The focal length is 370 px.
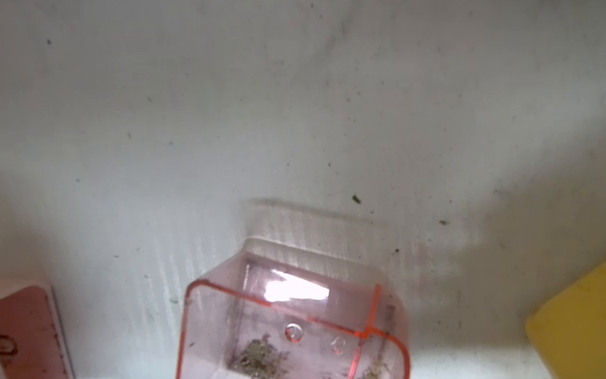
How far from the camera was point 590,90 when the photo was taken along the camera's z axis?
94mm

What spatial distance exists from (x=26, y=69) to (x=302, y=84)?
0.269ft

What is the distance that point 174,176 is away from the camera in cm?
12.1

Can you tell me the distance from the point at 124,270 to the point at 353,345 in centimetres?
8.1

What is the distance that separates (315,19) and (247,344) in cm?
9.8

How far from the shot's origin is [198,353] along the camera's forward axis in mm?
125

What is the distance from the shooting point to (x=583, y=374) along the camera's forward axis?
0.245ft

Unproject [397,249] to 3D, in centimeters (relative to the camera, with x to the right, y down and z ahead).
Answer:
(3.0, 1.8, 11.3)

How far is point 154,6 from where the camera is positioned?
0.114 m

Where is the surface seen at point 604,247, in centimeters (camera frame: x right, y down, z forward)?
(9.0, 1.6, 9.9)

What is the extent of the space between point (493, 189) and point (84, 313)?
5.62 inches

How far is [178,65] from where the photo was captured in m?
0.116

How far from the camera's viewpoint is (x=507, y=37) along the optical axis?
97 mm

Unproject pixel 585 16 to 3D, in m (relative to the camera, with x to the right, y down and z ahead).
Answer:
(0.073, -0.041, 0.092)

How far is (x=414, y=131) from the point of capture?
10.6 cm

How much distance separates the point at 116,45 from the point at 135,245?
56 mm

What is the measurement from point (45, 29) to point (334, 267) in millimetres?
105

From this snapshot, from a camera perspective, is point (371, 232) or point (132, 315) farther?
point (132, 315)

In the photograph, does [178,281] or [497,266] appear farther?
[178,281]

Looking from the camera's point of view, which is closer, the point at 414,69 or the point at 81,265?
the point at 414,69

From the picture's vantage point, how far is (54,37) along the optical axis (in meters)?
0.121
